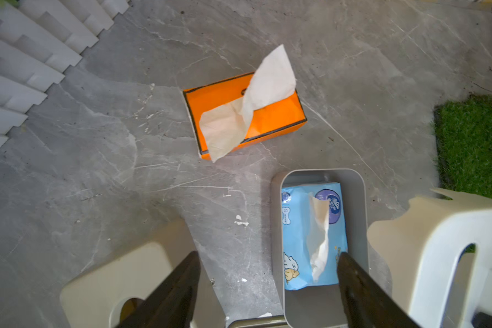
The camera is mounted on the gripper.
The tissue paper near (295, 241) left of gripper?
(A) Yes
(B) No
B

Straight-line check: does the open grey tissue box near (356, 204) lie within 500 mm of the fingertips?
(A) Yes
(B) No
A

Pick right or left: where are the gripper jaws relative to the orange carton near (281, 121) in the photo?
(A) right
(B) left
B

